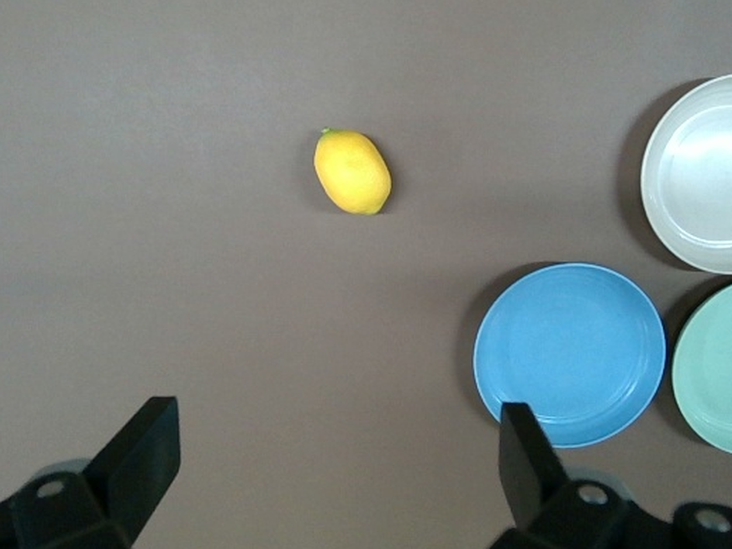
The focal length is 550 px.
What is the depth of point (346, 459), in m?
0.596
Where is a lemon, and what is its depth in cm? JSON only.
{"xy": [352, 173], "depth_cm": 49.6}
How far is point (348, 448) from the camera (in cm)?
59.4
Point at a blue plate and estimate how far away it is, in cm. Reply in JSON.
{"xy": [569, 346], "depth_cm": 57.3}
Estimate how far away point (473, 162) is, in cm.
55.2
